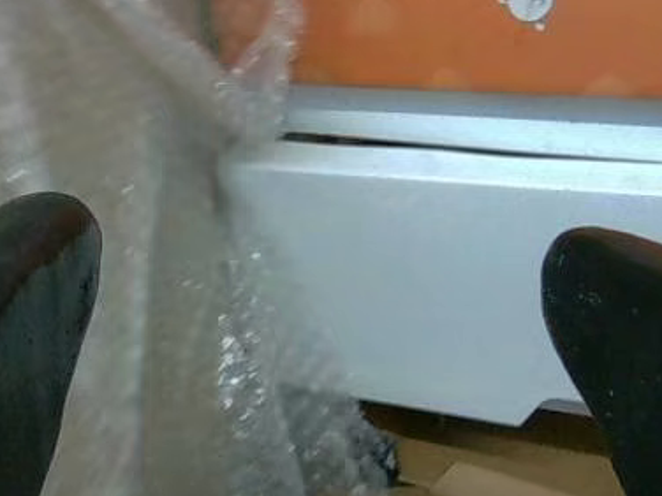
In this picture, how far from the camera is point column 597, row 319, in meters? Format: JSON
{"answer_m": 0.09}

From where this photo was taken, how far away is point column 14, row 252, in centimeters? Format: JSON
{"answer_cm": 8}

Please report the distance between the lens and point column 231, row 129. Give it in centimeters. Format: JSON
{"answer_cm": 29}

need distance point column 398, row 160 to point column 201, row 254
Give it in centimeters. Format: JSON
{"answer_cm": 10}

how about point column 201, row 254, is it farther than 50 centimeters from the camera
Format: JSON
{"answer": false}

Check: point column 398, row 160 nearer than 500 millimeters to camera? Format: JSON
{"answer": true}

